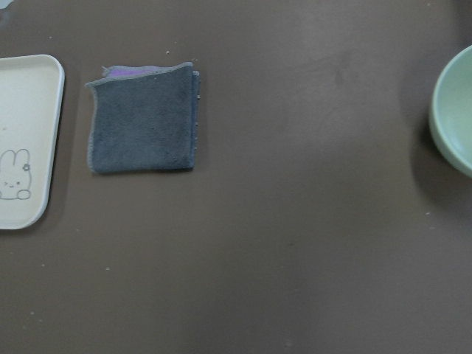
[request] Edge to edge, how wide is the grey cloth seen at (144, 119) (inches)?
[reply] 4.9 in
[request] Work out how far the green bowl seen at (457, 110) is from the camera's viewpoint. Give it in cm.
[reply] 32.4 cm
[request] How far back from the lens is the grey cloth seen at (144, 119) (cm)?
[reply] 39.4 cm
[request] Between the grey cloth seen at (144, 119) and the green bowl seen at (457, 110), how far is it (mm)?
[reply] 325 mm
